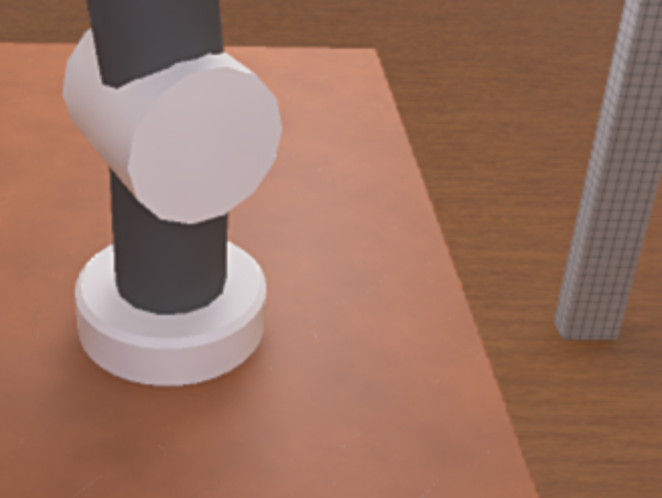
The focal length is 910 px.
The distance between the lens and the spot at [210, 249] is 20.6 inches.
A string stretched from the spot at [260, 163] to the spot at [155, 27] would measure 3.9 inches.
The segment joining the spot at [210, 249] and the spot at [90, 322] has a length of 3.3 inches.
In camera coordinates, the spot at [155, 27] has a depth of 16.9 inches.
The camera's distance to the spot at [11, 362] comes out to 21.3 inches.
Seen from the camera, the spot at [51, 98] lies at a depth of 32.8 inches.
The spot at [496, 301] lies at roughly 80.5 inches from the camera.
The distance from the camera to the spot at [90, 322] is 20.9 inches.
